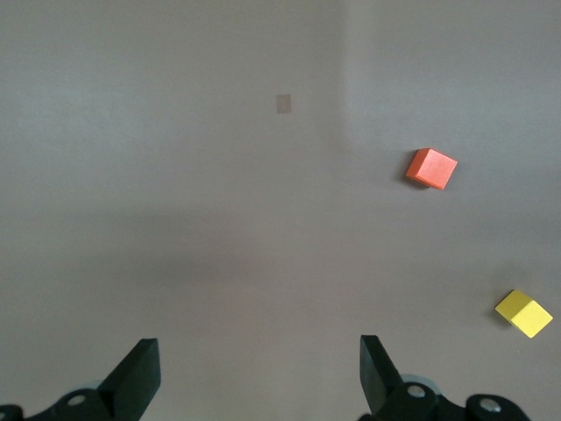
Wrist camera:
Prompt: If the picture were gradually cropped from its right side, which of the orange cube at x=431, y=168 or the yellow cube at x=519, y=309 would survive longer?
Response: the orange cube

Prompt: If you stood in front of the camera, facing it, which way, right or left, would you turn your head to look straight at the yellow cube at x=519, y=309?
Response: left

